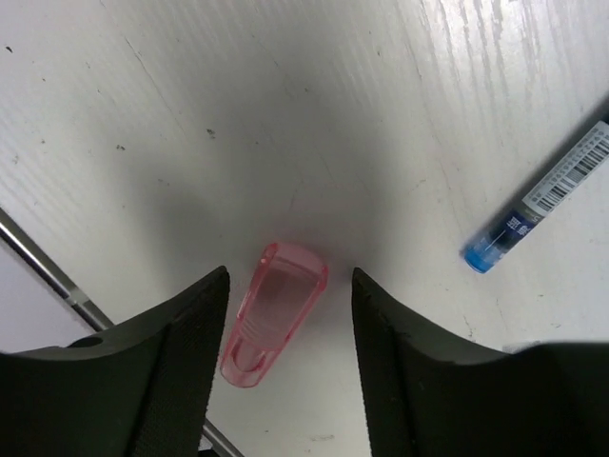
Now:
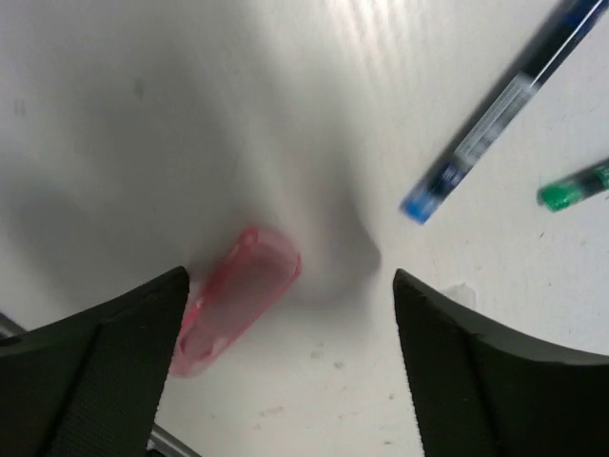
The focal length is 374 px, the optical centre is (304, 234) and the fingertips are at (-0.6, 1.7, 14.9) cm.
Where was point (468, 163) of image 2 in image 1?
[538, 213]
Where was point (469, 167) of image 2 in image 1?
[540, 217]
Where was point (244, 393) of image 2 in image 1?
[294, 412]
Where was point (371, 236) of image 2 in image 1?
[423, 278]
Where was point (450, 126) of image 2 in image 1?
[518, 172]
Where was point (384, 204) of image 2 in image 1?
[443, 246]
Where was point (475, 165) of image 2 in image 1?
[547, 215]
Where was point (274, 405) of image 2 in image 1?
[325, 431]
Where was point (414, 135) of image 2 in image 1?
[476, 180]
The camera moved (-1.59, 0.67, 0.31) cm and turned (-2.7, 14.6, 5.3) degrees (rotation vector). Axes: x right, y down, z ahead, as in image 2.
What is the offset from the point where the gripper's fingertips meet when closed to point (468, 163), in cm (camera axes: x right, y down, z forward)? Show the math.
In image 1: (538, 213)
Lens distortion: small
Corrected for the turn = (538, 213) rotated by (2.7, -14.6, -5.3) degrees = (419, 183)
Disparity in x = 419 - 468 = -49 px
Pixels from centre = 419 - 304 = 115 px
Depth = (focal length * move right - pixels from centre * move ahead) / disparity = (374 * (-1.59) - 115 * 0.31) / (-49) = (-594.66 - 35.65) / (-49) = -630.31 / (-49) = 12.9 cm
Right of the camera = (x - centre x) * depth / focal length = (468 - 304) * 12.9 / 374 = 5.7 cm
Down from the camera = (y - centre y) * depth / focal length = (163 - 234) * 12.9 / 374 = -2.4 cm
From the fingertips = (right, down, depth) - fingertips = (5.7, -2.4, 12.9) - (-0.6, 1.7, 14.9) = (6.3, -4.1, -2.0) cm
Between the fingers? no
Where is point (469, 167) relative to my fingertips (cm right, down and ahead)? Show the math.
In image 1: (540, 217)
Lens distortion: small
Corrected for the turn = (540, 217) rotated by (2.7, -14.6, -5.3) degrees = (421, 187)
Disparity in x = 421 - 469 = -48 px
Pixels from centre = 421 - 304 = 117 px
Depth = (focal length * move right - pixels from centre * move ahead) / disparity = (374 * (-1.59) - 117 * 0.31) / (-48) = (-594.66 - 36.27) / (-48) = -630.93 / (-48) = 13.1 cm
Right of the camera = (x - centre x) * depth / focal length = (469 - 304) * 13.1 / 374 = 5.8 cm
Down from the camera = (y - centre y) * depth / focal length = (167 - 234) * 13.1 / 374 = -2.3 cm
From the fingertips = (right, down, depth) - fingertips = (5.8, -2.3, 13.1) - (-0.6, 1.7, 14.9) = (6.4, -4.0, -1.8) cm
Between the fingers? no
